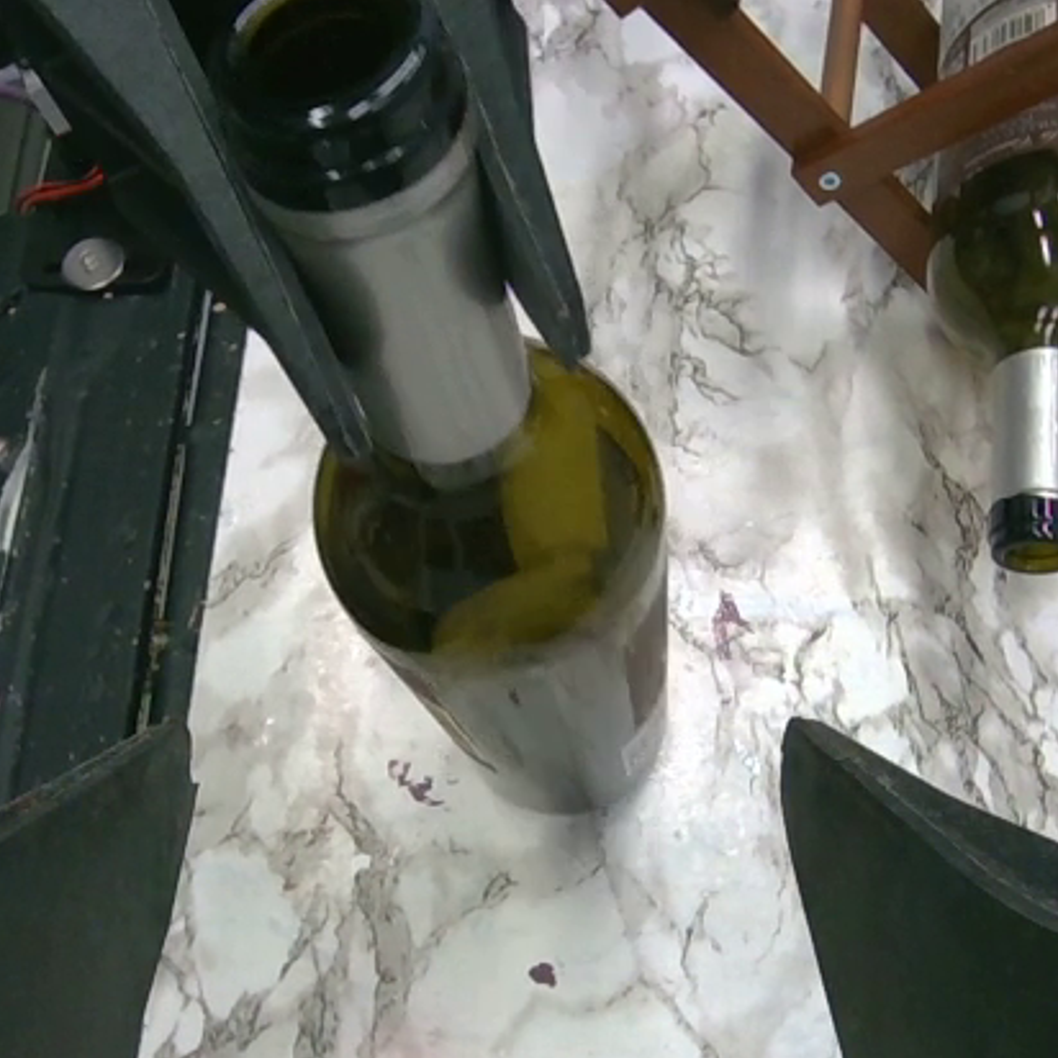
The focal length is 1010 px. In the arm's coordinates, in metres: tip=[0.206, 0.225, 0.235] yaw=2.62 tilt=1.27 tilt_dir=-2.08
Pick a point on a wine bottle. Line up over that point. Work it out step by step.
Wine bottle: at (494, 553)
Where the gripper would land: (528, 921)
Gap right in the image ≈ 0.001 m
Gap up in the image ≈ 0.039 m
Image right, in the arm's axes = (cos(yaw), sin(yaw)) = (cos(2.62), sin(2.62)) = (-0.867, 0.498)
Image up, in the arm's axes = (-sin(yaw), cos(yaw)) = (-0.498, -0.867)
Move = gap right * image right + gap up * image up = 0.001 * (-0.867, 0.498) + 0.039 * (-0.498, -0.867) = (-0.020, -0.033) m
Target = tip + move = (0.206, 0.225) + (-0.020, -0.033) = (0.186, 0.192) m
Length of the move = sqrt((-0.020)^2 + (-0.033)^2) = 0.039 m
Already lined up (within 0.02 m)? 0.039 >= 0.02, so no
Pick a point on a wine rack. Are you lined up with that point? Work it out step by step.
Wine rack: at (848, 163)
Where the gripper would land: (528, 921)
Gap right in the image ≈ 0.120 m
Gap up in the image ≈ 0.247 m
Image right, in the arm's axes = (cos(yaw), sin(yaw)) = (cos(2.62), sin(2.62)) = (-0.867, 0.498)
Image up, in the arm's axes = (-sin(yaw), cos(yaw)) = (-0.498, -0.867)
Move = gap right * image right + gap up * image up = 0.120 * (-0.867, 0.498) + 0.247 * (-0.498, -0.867) = (-0.227, -0.154) m
Target = tip + move = (0.206, 0.225) + (-0.227, -0.154) = (-0.021, 0.071) m
Length of the move = sqrt((-0.227)^2 + (-0.154)^2) = 0.274 m
Lined up (within 0.02 m)? 0.274 >= 0.02, so no
